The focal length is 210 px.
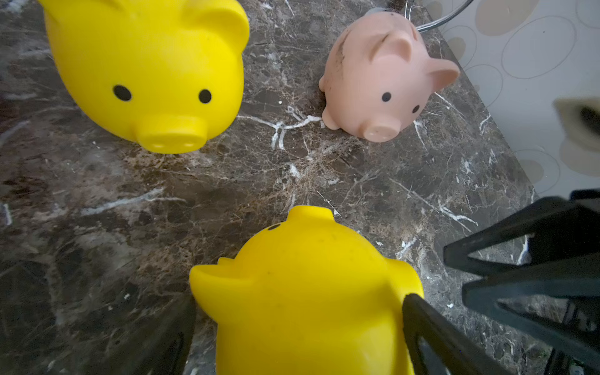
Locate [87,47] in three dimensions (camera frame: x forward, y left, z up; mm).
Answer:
(90, 90, 56)

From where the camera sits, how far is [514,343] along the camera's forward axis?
26.9 cm

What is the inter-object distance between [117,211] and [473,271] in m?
0.26

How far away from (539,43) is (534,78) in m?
0.06

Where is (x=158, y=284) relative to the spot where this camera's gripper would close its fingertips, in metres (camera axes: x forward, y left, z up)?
(0.046, 0.094, -0.011)

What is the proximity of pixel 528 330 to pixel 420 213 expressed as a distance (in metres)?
0.16

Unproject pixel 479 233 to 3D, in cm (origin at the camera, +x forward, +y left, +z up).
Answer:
(15.3, -13.3, -3.2)

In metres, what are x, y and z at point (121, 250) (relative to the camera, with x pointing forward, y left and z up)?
(0.139, 0.117, -0.040)

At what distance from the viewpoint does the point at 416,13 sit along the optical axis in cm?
47.8

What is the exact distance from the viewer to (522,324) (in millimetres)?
120

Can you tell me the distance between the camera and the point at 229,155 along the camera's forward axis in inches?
7.49

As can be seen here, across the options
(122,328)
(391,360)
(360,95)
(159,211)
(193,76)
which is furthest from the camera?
(360,95)

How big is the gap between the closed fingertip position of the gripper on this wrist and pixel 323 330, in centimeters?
1.8

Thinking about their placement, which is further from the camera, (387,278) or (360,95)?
(360,95)

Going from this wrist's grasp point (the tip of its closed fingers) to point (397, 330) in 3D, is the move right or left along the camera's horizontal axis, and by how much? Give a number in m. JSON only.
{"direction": "right", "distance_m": 0.042}

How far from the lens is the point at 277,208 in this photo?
0.19 m

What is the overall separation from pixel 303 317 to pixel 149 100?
119mm

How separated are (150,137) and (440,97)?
0.47 m

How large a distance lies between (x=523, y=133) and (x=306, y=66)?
22.10 inches

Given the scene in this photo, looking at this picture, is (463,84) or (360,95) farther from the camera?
(463,84)

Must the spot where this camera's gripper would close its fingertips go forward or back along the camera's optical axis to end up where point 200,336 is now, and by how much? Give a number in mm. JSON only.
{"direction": "forward", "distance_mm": 47}

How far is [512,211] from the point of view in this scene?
1.225 feet

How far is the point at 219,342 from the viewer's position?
0.301ft

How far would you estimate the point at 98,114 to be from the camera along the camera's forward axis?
0.360 ft

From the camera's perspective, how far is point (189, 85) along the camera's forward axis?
109 mm

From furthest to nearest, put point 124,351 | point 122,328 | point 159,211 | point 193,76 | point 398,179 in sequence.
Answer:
point 398,179
point 159,211
point 122,328
point 193,76
point 124,351

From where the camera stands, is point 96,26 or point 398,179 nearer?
point 96,26
